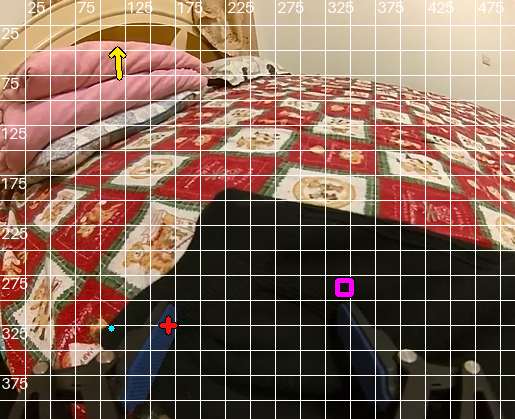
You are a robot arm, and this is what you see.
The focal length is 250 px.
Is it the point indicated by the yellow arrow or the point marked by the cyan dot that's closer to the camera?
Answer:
point marked by the cyan dot
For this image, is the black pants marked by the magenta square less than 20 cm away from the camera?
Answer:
yes
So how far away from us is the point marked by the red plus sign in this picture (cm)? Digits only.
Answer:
9.0
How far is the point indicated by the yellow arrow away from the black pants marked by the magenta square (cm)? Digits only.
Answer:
57.1
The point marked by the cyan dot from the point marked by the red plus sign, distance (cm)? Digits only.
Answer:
3.7
